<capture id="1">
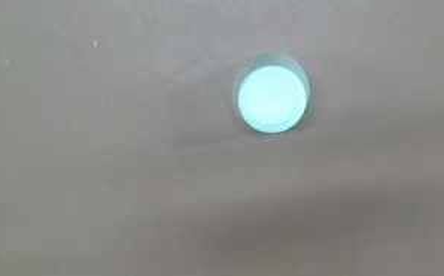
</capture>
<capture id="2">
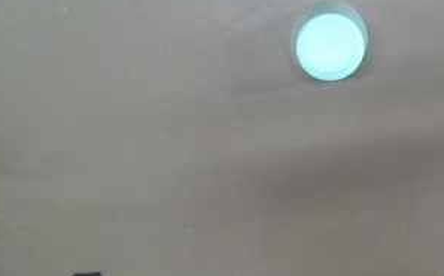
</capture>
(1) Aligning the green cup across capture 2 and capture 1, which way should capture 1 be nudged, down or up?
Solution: up
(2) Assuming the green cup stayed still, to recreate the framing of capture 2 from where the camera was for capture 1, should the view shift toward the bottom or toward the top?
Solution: toward the bottom
